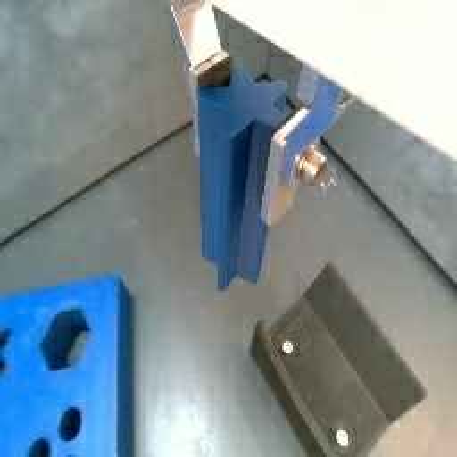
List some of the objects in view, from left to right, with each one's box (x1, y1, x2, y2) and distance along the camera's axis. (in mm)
1. blue board with holes: [0, 275, 134, 457], 287 mm
2. blue board with holes: [198, 66, 287, 291], 122 mm
3. black metal bracket: [250, 264, 425, 457], 277 mm

